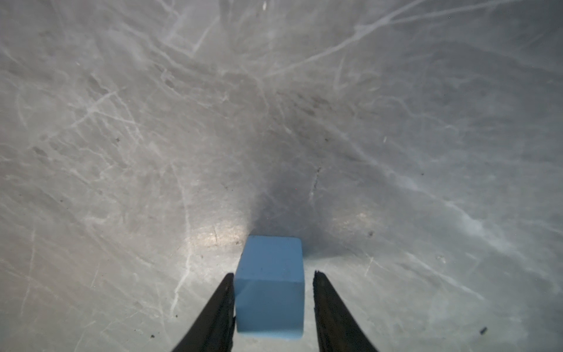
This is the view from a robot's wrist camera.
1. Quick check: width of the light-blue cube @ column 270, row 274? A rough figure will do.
It's about 3 cm across.
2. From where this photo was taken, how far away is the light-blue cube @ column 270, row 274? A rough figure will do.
About 8 cm.
